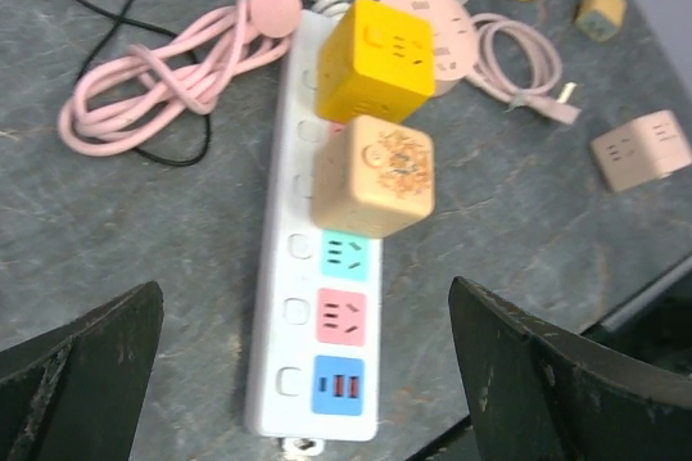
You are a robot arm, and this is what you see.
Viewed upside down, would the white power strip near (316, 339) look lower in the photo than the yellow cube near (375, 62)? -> No.
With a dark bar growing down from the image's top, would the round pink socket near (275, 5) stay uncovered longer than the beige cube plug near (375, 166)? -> No.
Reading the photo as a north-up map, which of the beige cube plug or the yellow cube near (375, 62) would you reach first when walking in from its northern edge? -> The yellow cube.
